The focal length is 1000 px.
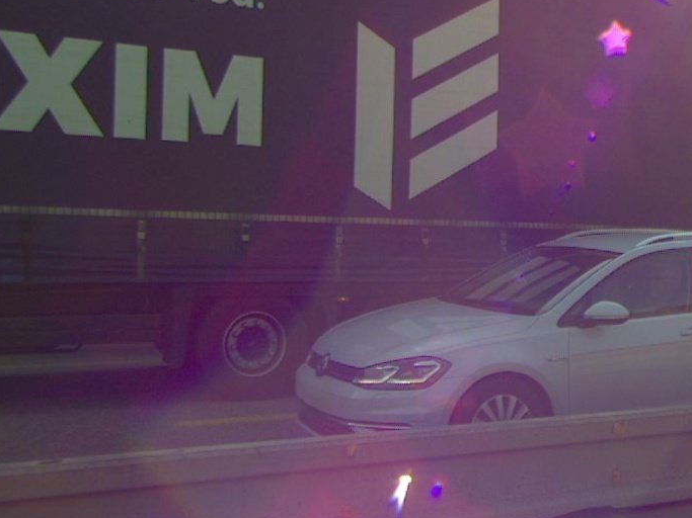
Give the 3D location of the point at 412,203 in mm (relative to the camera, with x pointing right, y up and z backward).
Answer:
(599, 466, -8819)

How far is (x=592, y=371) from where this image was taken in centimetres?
597

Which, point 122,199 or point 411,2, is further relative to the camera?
point 411,2

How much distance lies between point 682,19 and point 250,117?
456cm

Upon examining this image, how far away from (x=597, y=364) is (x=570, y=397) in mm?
248

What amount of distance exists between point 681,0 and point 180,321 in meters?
5.71

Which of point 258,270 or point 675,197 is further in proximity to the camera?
point 675,197

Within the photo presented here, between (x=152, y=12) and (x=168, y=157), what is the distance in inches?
42.1

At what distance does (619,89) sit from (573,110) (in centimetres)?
58

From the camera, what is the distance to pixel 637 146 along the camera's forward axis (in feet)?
31.4

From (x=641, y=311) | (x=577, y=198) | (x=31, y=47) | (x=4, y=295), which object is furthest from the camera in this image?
(x=577, y=198)

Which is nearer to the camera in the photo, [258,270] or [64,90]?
[64,90]

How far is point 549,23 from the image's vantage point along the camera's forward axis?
9.20 m

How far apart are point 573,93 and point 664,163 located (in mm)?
1244

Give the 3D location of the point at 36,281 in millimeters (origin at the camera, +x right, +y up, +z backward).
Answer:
(-2340, -164, -8402)

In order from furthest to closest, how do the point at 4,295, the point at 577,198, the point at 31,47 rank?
1. the point at 577,198
2. the point at 4,295
3. the point at 31,47

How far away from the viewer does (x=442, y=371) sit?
19.4 feet

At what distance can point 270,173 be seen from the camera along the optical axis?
8.38 metres

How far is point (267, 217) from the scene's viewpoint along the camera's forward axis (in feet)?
27.6

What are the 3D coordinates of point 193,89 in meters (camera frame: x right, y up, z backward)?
(-1.16, 1.28, -8.17)

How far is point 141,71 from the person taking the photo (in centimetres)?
803

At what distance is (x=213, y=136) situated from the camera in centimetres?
824

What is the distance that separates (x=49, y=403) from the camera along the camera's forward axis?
8.24 metres
